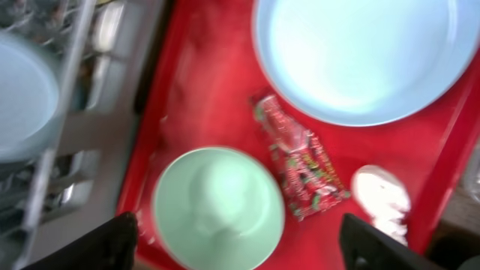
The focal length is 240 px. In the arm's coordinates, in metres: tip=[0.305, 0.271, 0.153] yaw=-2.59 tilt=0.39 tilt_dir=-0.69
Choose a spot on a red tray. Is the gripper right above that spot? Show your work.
Red tray: at (208, 78)
Going straight down, the gripper lands at: (259, 159)
Error right in the image ≈ -0.054 m
Error up in the image ≈ 0.085 m
Image right, in the arm's axes = (cos(yaw), sin(yaw)) = (cos(-2.59), sin(-2.59)) = (-0.852, -0.524)
Image up, in the arm's axes = (-sin(yaw), cos(yaw)) = (0.524, -0.852)
Move = error right × image right + error up × image up = -0.054 × (-0.852, -0.524) + 0.085 × (0.524, -0.852) = (0.091, -0.044) m
New position = tip + move = (0.305, 0.271) + (0.091, -0.044) = (0.396, 0.227) m
Length of the move = √(0.091² + (-0.044)²) = 0.101 m
Lined up (within 0.02 m)? 0.101 ≥ 0.02, so no
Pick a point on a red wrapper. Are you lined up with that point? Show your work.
Red wrapper: at (313, 190)
Going straight down, the gripper lands at: (259, 159)
Error right in the image ≈ 0.055 m
Error up in the image ≈ -0.030 m
Image right, in the arm's axes = (cos(yaw), sin(yaw)) = (cos(-2.59), sin(-2.59)) = (-0.852, -0.524)
Image up, in the arm's axes = (-sin(yaw), cos(yaw)) = (0.524, -0.852)
Move = error right × image right + error up × image up = 0.055 × (-0.852, -0.524) + (-0.030) × (0.524, -0.852) = (-0.063, -0.003) m
New position = tip + move = (0.305, 0.271) + (-0.063, -0.003) = (0.242, 0.268) m
Length of the move = √((-0.063)² + (-0.003)²) = 0.063 m
Lined up (within 0.02 m)? 0.063 ≥ 0.02, so no
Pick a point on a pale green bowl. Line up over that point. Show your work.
Pale green bowl: at (219, 213)
Going straight down, the gripper lands at: (259, 159)
Error right in the image ≈ -0.042 m
Error up in the image ≈ -0.061 m
Image right, in the arm's axes = (cos(yaw), sin(yaw)) = (cos(-2.59), sin(-2.59)) = (-0.852, -0.524)
Image up, in the arm's axes = (-sin(yaw), cos(yaw)) = (0.524, -0.852)
Move = error right × image right + error up × image up = -0.042 × (-0.852, -0.524) + (-0.061) × (0.524, -0.852) = (0.004, 0.074) m
New position = tip + move = (0.305, 0.271) + (0.004, 0.074) = (0.309, 0.345) m
Length of the move = √(0.004² + 0.074²) = 0.074 m
Lined up to begin with (within 0.02 m)? 0.074 ≥ 0.02, so no
